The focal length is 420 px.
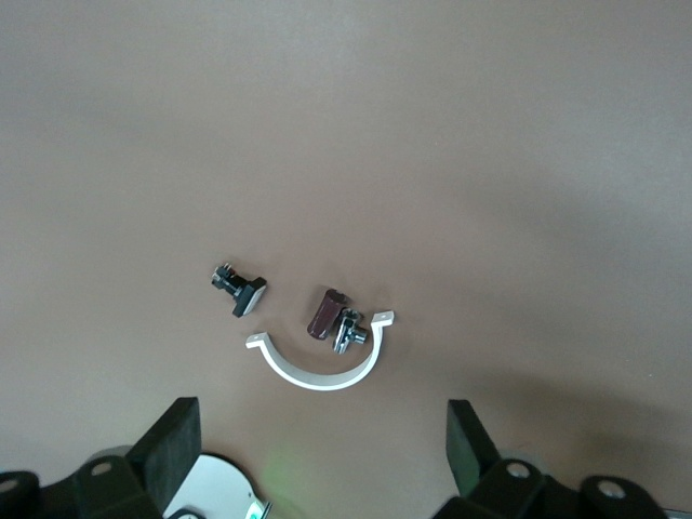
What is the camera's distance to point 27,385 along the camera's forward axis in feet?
2.197

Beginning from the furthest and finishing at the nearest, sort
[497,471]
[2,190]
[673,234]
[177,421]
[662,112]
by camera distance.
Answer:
[2,190] > [673,234] > [662,112] > [177,421] > [497,471]

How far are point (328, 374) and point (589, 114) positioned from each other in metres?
0.437

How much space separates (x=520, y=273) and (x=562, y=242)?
56mm

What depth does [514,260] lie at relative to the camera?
482 mm

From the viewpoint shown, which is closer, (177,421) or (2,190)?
(177,421)

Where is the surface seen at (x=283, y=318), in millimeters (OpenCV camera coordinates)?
(-87, 72, 556)

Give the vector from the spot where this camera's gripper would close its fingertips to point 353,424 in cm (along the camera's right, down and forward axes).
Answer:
(1.6, 16.9, 43.9)

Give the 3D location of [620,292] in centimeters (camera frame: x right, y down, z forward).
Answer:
(31.1, 3.3, 47.8)

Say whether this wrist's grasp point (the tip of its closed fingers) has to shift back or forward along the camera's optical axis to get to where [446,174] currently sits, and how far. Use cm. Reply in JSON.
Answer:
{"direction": "forward", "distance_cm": 29.4}

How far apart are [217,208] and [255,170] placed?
0.070 m

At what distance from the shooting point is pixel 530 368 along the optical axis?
20.85 inches

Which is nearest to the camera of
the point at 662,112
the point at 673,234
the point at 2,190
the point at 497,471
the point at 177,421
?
the point at 497,471

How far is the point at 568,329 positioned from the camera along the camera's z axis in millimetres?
503

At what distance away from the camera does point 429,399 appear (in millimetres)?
568

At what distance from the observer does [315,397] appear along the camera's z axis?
1.956 ft

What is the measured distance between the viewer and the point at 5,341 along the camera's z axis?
0.640 meters

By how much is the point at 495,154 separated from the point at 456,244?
10.8 centimetres

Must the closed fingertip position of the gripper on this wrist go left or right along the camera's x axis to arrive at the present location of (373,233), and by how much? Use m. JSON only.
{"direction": "right", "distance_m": 0.039}

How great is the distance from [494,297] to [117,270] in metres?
0.494

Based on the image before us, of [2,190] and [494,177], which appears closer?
[494,177]

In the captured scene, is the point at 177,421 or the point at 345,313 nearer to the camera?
the point at 177,421

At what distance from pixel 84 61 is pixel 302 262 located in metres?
0.334

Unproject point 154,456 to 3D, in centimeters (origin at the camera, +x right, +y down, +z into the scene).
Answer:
(-5.4, 5.3, 11.5)

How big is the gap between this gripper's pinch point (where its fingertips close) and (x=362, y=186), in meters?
0.347

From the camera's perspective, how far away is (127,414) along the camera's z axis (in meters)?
0.663

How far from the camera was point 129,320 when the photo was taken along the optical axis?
594 mm
